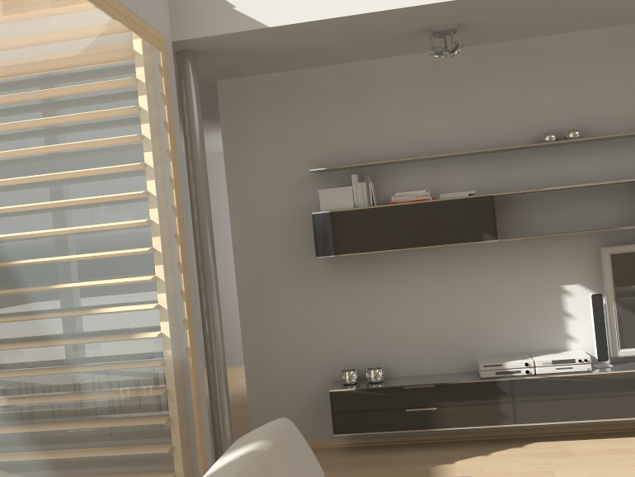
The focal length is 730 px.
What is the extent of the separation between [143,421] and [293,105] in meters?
2.71

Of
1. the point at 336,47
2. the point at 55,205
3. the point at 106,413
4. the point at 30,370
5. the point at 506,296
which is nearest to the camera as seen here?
the point at 30,370

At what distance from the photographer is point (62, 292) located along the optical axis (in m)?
2.68

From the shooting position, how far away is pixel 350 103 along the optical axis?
5184 mm

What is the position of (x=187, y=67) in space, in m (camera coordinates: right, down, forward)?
(-0.79, -1.04, 4.41)

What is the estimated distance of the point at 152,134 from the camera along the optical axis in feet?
12.3

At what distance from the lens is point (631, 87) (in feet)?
16.1

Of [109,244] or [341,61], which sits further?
[341,61]

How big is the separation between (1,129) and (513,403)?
3605 millimetres

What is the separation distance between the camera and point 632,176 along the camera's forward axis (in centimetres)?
492

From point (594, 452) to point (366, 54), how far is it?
295cm

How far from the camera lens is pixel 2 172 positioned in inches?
93.1

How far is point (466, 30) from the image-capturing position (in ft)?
15.2

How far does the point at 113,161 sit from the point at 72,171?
40 centimetres

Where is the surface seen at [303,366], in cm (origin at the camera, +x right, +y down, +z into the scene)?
(-10, 91, 525)

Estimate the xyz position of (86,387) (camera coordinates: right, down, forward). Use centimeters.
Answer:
(-89, 57, 279)

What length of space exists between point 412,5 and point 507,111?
134 centimetres

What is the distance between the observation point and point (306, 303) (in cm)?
524

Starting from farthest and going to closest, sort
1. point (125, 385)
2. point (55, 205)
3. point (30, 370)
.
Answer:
point (125, 385) > point (55, 205) > point (30, 370)

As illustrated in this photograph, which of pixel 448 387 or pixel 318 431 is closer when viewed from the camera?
pixel 448 387

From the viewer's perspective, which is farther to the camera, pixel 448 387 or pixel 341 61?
pixel 341 61

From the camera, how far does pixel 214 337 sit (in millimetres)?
4408

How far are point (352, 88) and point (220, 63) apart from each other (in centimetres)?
96
